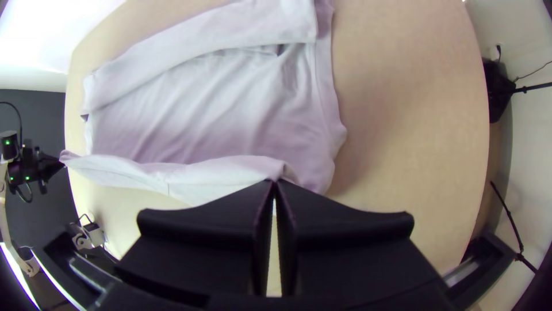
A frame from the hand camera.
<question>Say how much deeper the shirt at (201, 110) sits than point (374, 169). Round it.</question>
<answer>~0.03 m</answer>
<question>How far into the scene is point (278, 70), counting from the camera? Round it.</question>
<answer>~0.22 m</answer>
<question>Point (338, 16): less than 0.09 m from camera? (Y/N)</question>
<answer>N</answer>
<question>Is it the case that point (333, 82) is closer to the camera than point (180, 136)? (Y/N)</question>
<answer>Y</answer>
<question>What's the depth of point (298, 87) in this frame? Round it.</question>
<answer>~0.22 m</answer>
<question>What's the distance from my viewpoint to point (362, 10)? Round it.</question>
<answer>~0.21 m</answer>
